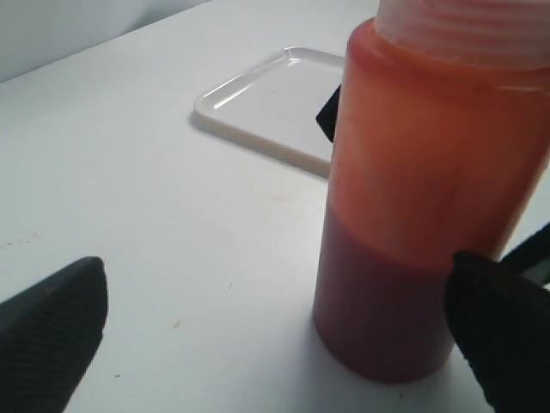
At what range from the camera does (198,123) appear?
38.1 centimetres

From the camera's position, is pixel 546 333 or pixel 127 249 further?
pixel 127 249

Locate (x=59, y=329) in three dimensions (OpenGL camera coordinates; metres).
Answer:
(-0.043, -0.029, -0.086)

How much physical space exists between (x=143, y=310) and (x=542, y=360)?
0.647ft

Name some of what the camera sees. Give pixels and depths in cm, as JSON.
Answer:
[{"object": "bottle", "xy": [430, 197], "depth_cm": 13.1}, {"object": "tray", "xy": [265, 103], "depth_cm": 40.2}]

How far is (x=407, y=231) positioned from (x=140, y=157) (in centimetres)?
25.2

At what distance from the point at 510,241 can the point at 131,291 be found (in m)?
0.236

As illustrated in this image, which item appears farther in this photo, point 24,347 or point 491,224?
point 491,224

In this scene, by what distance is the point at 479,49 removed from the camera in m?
0.110

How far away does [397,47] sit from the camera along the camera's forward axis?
0.406ft

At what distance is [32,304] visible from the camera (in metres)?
0.080

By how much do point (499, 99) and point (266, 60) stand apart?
368 millimetres

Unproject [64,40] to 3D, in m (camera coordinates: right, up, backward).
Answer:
(-0.229, 0.162, -0.469)

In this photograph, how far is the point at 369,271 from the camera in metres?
0.161

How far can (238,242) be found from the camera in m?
0.269

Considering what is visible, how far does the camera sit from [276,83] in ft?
1.417

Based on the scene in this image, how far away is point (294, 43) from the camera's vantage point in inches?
20.62

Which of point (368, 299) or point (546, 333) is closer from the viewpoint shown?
point (546, 333)
